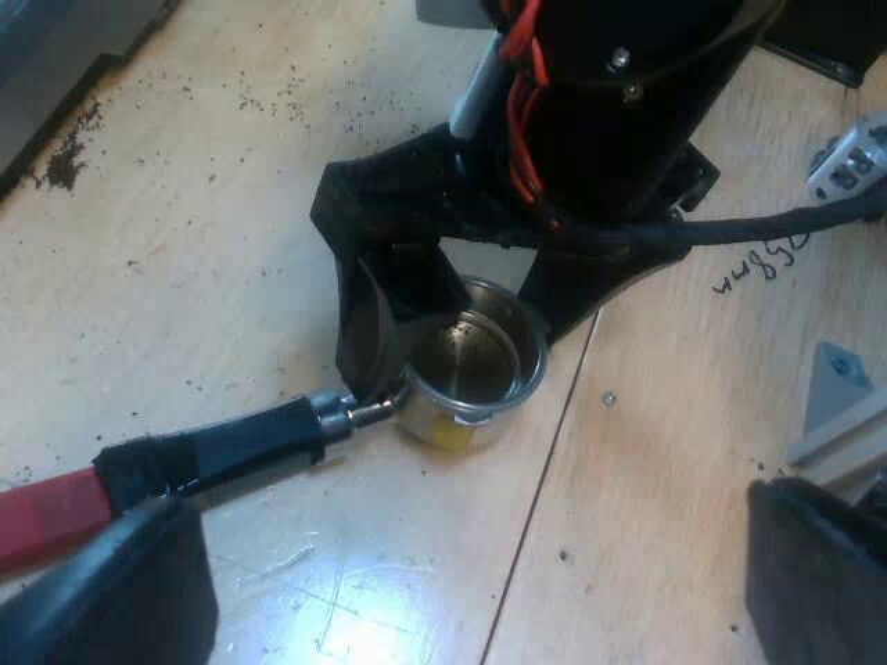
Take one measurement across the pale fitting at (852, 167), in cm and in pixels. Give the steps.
True size ≈ 3.0 cm
Endpoints: (841, 135), (862, 193)
Size in pixels = √((862 − 841)² + (193 − 135)²) = 62 px
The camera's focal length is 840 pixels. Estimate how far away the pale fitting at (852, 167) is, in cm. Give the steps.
Distance from the camera = focal length × true size ÷ size in pixels = 840 × 3.0 ÷ 62 = 40.6 cm
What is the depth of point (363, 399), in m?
0.302
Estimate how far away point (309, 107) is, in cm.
38.8
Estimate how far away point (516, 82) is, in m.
0.212
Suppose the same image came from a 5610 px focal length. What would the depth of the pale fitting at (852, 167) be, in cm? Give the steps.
Distance from the camera = focal length × true size ÷ size in pixels = 5610 × 3.0 ÷ 62 = 271.5 cm
